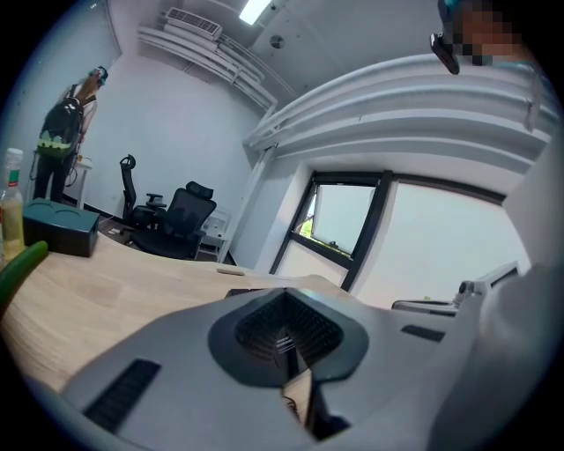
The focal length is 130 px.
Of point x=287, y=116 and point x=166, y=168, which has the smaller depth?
Point x=287, y=116.

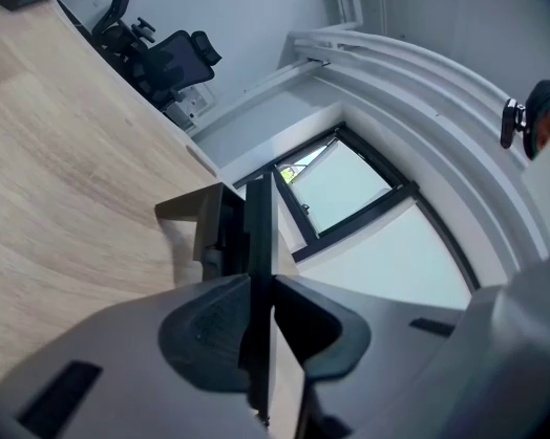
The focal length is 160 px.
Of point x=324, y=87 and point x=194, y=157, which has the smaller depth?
Point x=194, y=157.

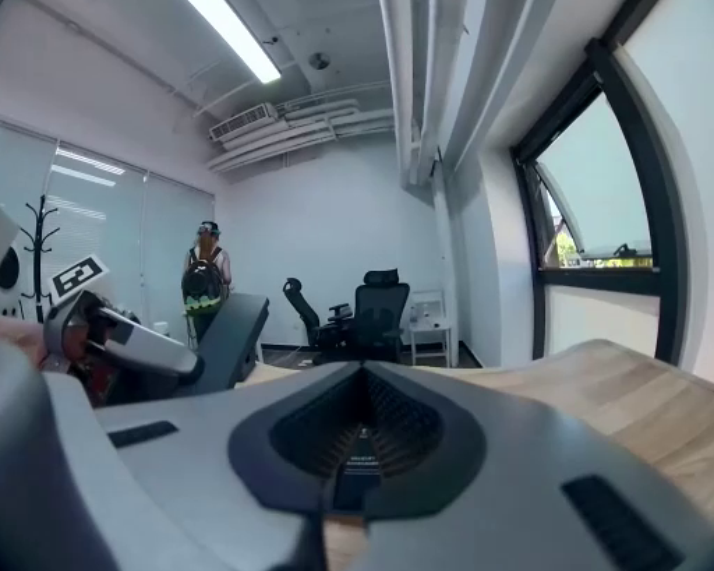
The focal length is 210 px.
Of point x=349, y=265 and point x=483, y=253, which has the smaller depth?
Point x=483, y=253.

